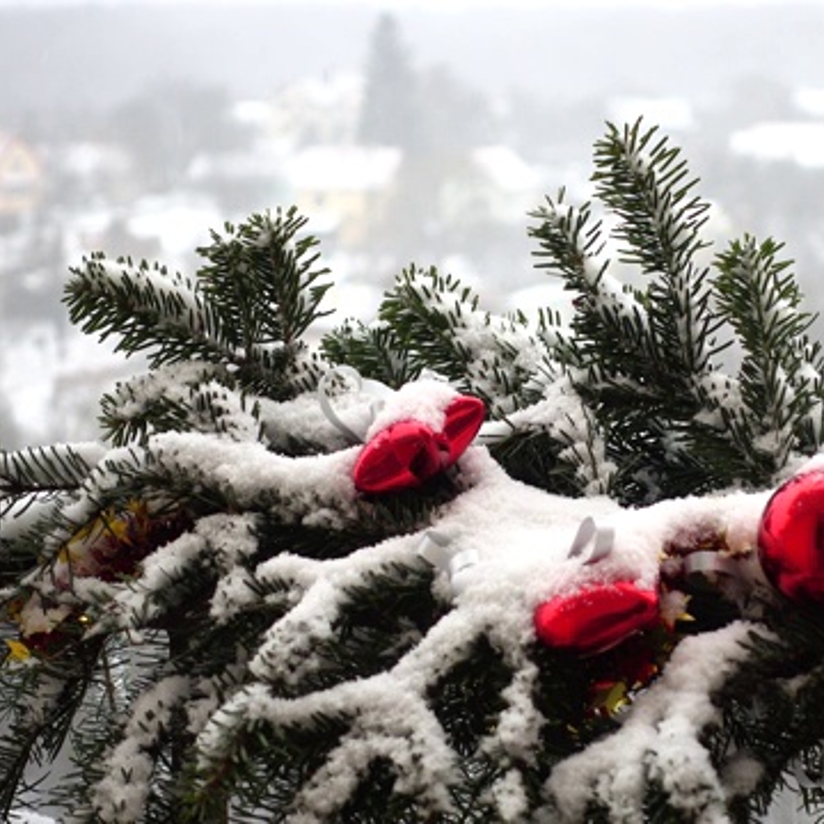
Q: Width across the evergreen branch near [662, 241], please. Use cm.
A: 4.2 cm
